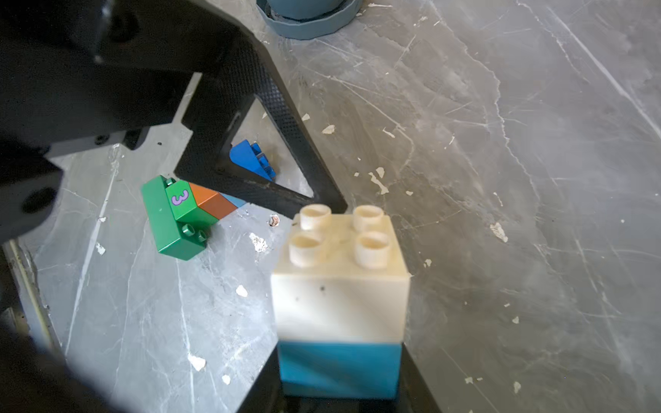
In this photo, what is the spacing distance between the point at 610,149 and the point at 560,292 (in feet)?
0.42

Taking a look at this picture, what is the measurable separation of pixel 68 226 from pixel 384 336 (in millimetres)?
327

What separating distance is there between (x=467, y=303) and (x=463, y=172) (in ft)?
0.33

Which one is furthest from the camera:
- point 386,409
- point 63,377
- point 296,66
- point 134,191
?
point 296,66

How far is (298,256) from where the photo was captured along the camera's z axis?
2.51 inches

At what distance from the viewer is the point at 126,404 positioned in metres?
0.19

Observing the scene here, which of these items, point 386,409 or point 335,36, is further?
point 335,36

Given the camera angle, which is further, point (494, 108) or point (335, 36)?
point (335, 36)

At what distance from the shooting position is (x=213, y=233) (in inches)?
9.00

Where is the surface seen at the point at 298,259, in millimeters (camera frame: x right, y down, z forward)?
(-8, 12, 64)

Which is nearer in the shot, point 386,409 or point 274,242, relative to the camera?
point 386,409

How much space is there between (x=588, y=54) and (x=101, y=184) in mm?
499

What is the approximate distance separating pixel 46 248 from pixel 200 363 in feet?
0.64

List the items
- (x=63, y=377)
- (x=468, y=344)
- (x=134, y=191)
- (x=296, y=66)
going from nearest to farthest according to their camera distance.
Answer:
(x=468, y=344), (x=63, y=377), (x=134, y=191), (x=296, y=66)

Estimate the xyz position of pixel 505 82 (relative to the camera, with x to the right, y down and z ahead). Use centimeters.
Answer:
(16.9, -11.2, 24.4)

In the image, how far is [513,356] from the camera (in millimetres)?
170

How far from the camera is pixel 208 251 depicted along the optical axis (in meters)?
0.22

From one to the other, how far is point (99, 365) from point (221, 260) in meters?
0.12

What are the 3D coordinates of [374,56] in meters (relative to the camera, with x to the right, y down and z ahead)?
(0.048, -0.151, 0.275)

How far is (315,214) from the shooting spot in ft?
0.25

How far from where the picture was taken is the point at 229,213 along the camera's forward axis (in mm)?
232

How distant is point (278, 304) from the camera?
0.209 ft

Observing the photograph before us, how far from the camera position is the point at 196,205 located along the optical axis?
0.20 meters
